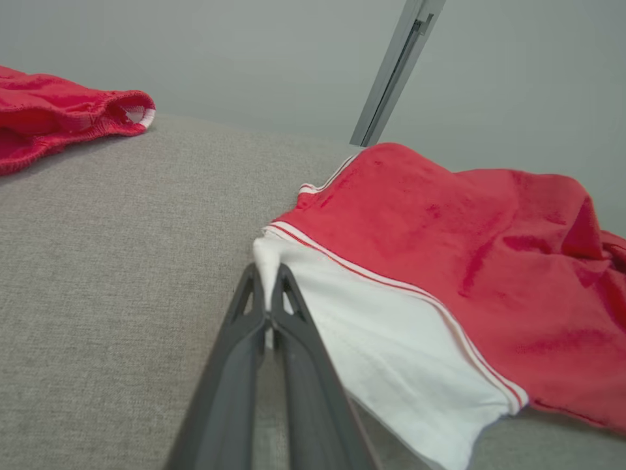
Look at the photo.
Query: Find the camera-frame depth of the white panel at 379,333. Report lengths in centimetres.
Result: about 13.0 cm
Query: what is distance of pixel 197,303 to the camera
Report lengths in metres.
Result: about 0.175 m
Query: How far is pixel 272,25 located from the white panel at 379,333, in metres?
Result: about 0.595 m
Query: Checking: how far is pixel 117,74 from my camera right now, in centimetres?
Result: about 55.5 cm
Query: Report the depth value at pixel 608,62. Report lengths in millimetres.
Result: about 699 mm
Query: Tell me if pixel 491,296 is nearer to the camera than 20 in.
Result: yep
